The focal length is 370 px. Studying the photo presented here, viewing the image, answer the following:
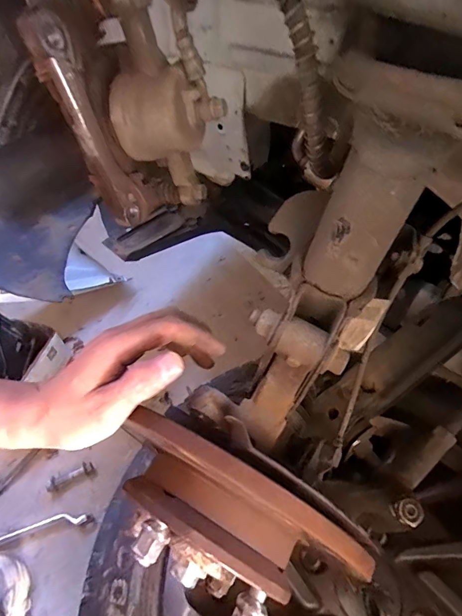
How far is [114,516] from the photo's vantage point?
0.444 metres

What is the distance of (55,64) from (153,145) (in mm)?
87

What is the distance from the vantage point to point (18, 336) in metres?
0.745

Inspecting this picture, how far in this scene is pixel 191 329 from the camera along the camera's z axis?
273 millimetres

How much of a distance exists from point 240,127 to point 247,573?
46.7 centimetres

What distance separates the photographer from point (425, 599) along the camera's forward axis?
39.1 cm

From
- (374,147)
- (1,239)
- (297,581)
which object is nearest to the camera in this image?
(374,147)

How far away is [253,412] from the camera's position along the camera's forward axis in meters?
0.262

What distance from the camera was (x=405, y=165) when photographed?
7.10 inches

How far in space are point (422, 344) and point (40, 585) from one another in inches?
24.38

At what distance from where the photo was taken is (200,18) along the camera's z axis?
401 millimetres

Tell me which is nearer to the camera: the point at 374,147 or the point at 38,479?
the point at 374,147

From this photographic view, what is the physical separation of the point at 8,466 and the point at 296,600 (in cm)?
54.4

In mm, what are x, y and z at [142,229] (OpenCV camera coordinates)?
(-154, -138, 643)

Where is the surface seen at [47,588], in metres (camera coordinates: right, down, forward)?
(-0.260, 0.395, 0.551)

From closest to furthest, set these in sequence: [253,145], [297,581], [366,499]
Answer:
[366,499]
[297,581]
[253,145]

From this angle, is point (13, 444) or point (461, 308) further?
point (461, 308)

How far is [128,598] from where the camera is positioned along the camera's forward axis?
15.27 inches

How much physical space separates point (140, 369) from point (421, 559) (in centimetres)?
37.6

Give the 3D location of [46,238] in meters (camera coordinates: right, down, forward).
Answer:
(-0.307, -0.116, 0.613)

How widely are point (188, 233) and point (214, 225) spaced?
0.177ft

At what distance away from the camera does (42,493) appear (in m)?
0.631

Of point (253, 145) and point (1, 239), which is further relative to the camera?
point (1, 239)
